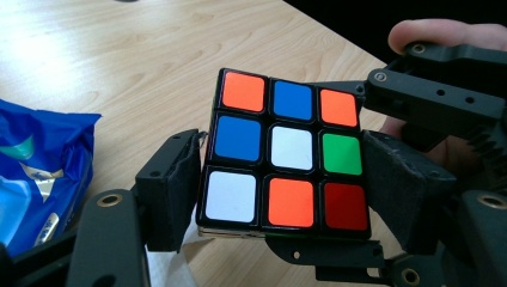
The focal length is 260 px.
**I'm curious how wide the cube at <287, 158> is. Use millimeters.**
53 millimeters

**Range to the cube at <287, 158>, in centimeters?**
8.5 centimeters

